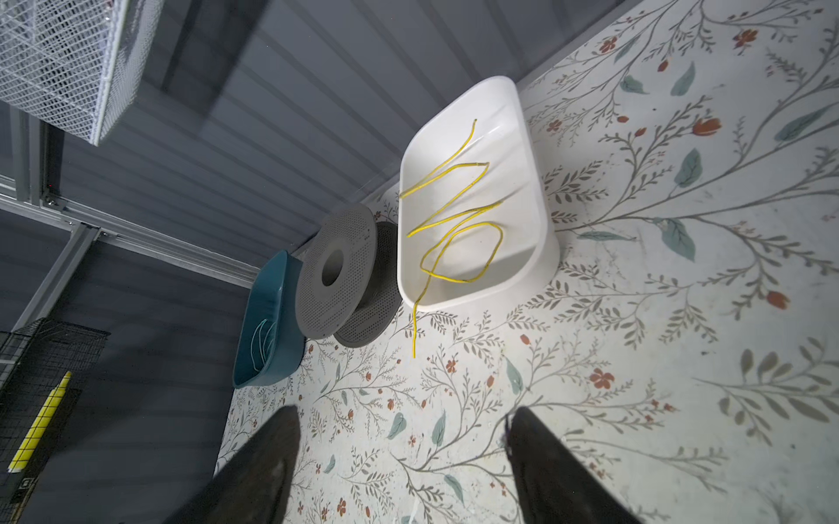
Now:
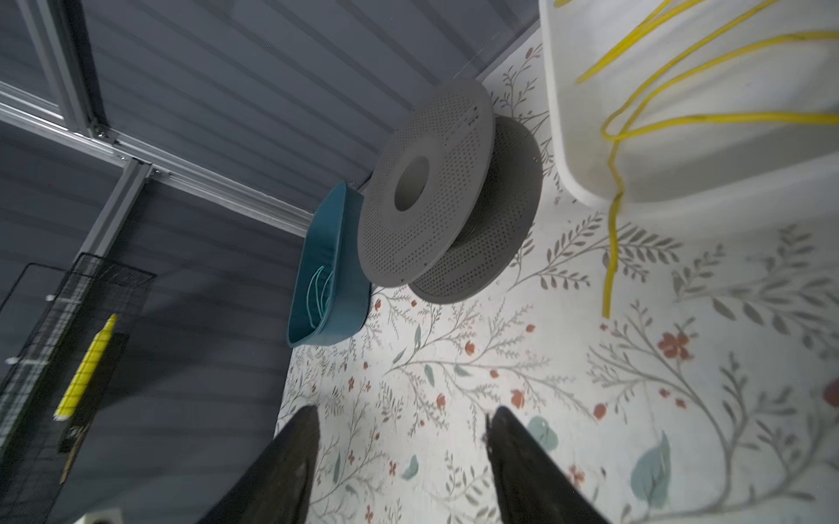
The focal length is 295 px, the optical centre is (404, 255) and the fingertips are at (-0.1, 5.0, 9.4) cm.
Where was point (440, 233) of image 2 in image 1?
[348, 304]
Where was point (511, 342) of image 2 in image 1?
[389, 370]
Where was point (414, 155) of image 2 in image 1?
[335, 248]
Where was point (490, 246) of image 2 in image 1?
[382, 309]
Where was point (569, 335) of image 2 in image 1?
[415, 364]
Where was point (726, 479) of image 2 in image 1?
[460, 424]
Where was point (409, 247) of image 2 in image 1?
[329, 312]
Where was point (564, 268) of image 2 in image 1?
[415, 325]
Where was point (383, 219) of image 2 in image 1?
[313, 290]
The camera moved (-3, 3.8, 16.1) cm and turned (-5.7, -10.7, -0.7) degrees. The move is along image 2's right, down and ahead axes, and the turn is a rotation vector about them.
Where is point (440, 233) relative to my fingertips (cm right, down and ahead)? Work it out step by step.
Match in image 1: (348, 304)
Lens distortion: small, but non-square pixels can throw off triangulation
Depth ≈ 22.8 cm
Right of the camera = (x − centre x) × depth / focal length = (440 − 404) × 22.8 / 295 = 2.8 cm
Down from the camera = (y − centre y) × depth / focal length = (233 − 255) × 22.8 / 295 = -1.7 cm
Offset = (right, down, depth) − fingertips = (2.8, -1.7, 22.8) − (-0.1, 5.0, 9.4) = (2.9, -6.7, 13.4) cm
Between the fingers? no
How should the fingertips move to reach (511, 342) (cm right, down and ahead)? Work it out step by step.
Match in image 1: (389, 370)
Lens distortion: small
With the camera's turn undone = (389, 370) rotated by (5.7, 10.7, 0.7) degrees = (443, 338)
Disparity in x = 443 − 511 = -68 px
Pixels from centre = 443 − 404 = 39 px
Depth = (focal length × move right − pixels from centre × move ahead) / disparity = (295 × (-3) − 39 × 16.1) / (-68) = (-885 − 627.9) / (-68) = -1512.9 / (-68) = 22.2 cm
Right of the camera ≈ 8.1 cm
Down from the camera ≈ 6.2 cm
Offset = (right, down, depth) − fingertips = (8.1, 6.2, 22.2) − (-0.1, 5.0, 9.4) = (8.2, 1.2, 12.8) cm
Between the fingers? no
